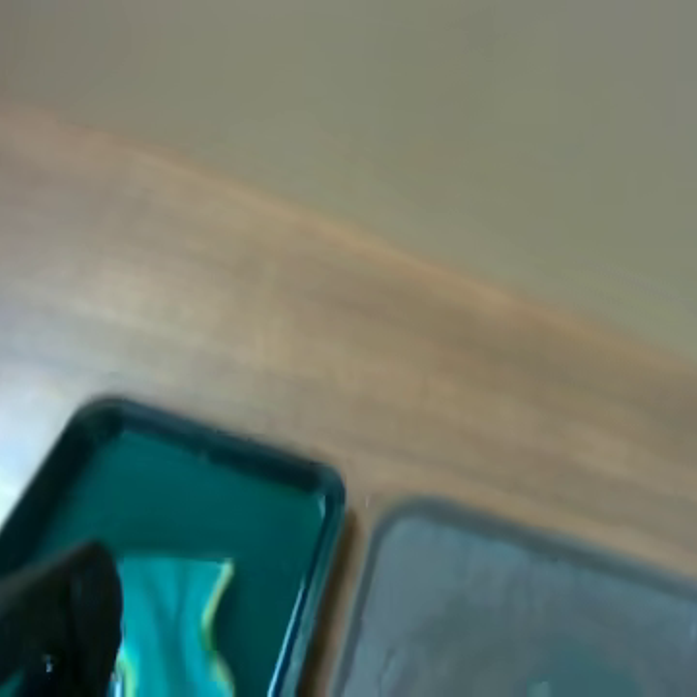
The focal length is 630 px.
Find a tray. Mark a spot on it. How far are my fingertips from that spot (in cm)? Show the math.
Where the fingertips would meet: at (428, 572), depth ≈ 9.5 cm
Tray: at (151, 483), depth ≈ 43.0 cm
Forward = object depth − fingertip depth = 43.0 − 9.5 = 33.5 cm
Right of the fingertips ≈ -19.3 cm
Down from the fingertips ≈ 5.8 cm
Total distance = √(forward² + right² + down²) = √(33.5² + (-19.3)² + 5.8²) = 39.1 cm
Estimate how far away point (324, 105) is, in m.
0.522
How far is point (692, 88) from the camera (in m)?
0.465
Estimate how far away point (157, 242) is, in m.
0.553
